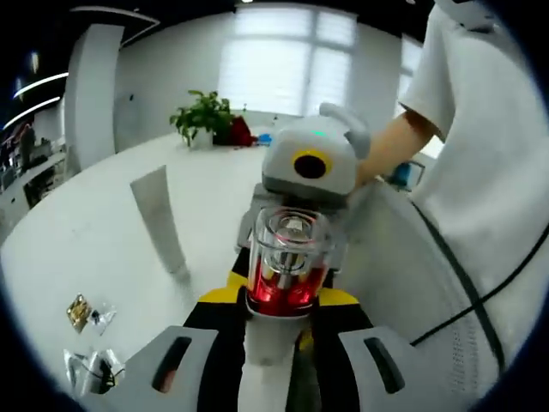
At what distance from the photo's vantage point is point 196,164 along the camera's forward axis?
2.399ft

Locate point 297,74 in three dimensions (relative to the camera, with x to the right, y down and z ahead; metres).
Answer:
(0.246, -1.686, 1.912)

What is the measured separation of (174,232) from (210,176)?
17.34 inches

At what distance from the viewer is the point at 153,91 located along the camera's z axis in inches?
79.70

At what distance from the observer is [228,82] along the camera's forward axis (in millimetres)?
2020

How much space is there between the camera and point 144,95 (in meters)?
2.05

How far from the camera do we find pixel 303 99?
2.08 metres

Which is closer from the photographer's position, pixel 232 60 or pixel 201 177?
pixel 201 177

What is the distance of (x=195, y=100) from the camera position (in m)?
2.15

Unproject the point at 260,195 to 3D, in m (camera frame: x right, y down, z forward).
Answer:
(-0.016, -0.009, 0.168)

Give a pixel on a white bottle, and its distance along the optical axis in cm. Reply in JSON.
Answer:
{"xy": [159, 219], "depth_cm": 19.4}

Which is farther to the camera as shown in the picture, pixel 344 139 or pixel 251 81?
pixel 251 81

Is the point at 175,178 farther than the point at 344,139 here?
Yes

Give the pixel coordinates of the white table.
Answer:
(78,239)

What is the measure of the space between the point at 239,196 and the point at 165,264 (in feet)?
1.10

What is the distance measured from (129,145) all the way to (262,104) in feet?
8.68

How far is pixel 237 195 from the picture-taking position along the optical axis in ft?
1.76

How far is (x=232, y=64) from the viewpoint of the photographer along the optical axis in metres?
1.88

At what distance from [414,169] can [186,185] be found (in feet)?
9.43
